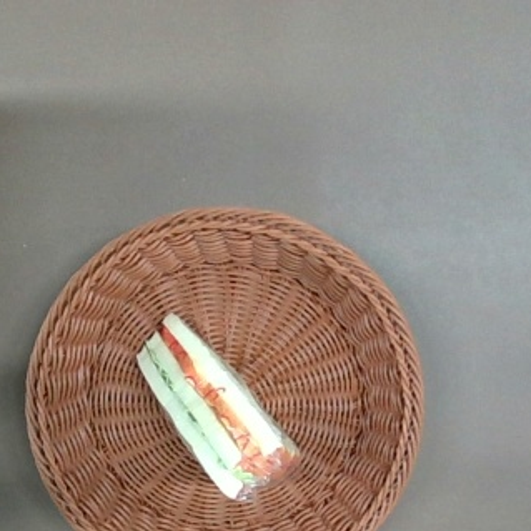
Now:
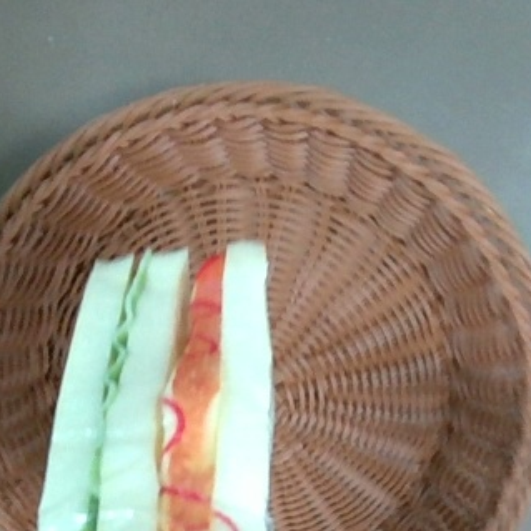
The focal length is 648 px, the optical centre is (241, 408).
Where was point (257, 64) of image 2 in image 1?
[149, 208]
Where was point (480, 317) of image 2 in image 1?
[340, 292]
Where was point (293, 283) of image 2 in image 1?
[224, 322]
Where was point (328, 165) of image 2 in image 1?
[213, 246]
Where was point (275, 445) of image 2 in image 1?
hidden
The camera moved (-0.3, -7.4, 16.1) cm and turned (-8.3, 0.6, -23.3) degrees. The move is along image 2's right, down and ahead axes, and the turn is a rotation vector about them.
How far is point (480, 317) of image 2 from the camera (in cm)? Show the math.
Same point in image 1: (340, 292)
Lens distortion: small
Without the rotation = (340, 292) rotated by (8.3, -0.6, 23.3) degrees = (394, 244)
Shift in x = 394 - 480 = -86 px
Pixels from centre = 394 - 241 = 153 px
Depth = (focal length * move right - pixels from centre * move ahead) / shift = (648 * (-0.3) - 153 * 16.1) / (-86) = (-194.4 - 2463.3) / (-86) = -2657.7 / (-86) = 30.9 cm
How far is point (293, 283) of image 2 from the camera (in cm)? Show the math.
Same point in image 1: (224, 322)
Lens distortion: small
Without the rotation = (224, 322) rotated by (8.3, -0.6, 23.3) degrees = (272, 225)
Shift in y = 225 - 283 = -58 px
Pixels from centre = 225 - 408 = -183 px
Depth = (focal length * move down - pixels from centre * move ahead) / shift = (648 * (-7.4) - (-183) * 16.1) / (-58) = (-4795.2 - (-2946.3)) / (-58) = -1848.9 / (-58) = 31.9 cm
